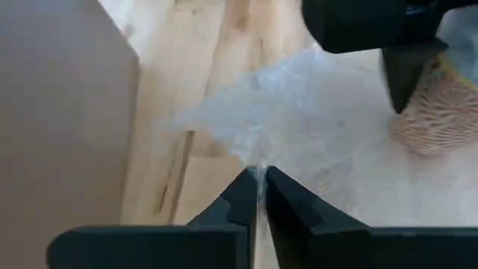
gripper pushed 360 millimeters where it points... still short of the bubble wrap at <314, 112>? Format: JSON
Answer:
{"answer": false}
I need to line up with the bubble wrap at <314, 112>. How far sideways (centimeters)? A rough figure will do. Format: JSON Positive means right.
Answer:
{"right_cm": 7}
